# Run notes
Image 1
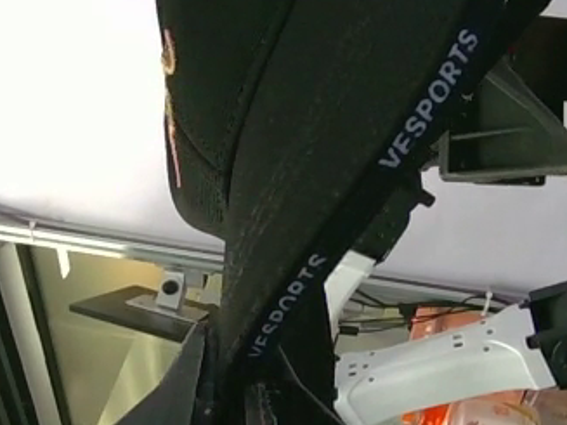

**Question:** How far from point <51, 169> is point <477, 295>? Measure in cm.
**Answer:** ~63.6 cm

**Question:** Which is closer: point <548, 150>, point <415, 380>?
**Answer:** point <548, 150>

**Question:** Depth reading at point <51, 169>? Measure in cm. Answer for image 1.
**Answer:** ~98.6 cm

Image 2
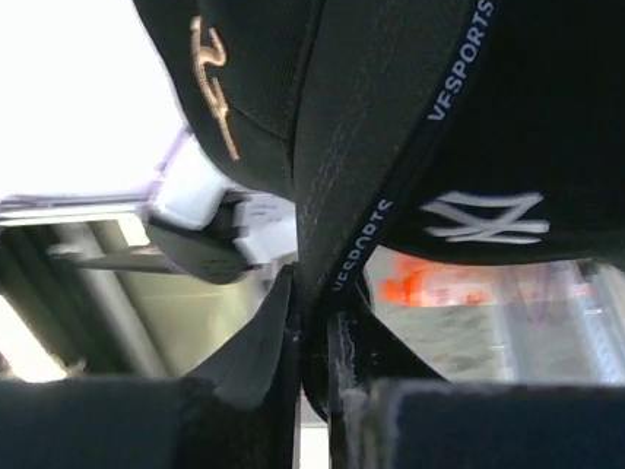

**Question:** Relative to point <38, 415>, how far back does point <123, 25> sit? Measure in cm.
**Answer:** ~76.9 cm

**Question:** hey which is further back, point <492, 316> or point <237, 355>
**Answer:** point <492, 316>

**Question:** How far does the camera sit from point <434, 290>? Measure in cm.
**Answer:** ~99.5 cm

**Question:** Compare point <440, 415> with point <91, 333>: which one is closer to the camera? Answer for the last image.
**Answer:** point <440, 415>

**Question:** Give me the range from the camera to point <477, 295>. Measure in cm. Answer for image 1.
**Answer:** ~94.9 cm

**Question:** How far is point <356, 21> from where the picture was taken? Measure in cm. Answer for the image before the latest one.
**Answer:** ~11.8 cm

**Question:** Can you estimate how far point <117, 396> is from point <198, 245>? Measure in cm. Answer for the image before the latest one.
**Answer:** ~338.6 cm

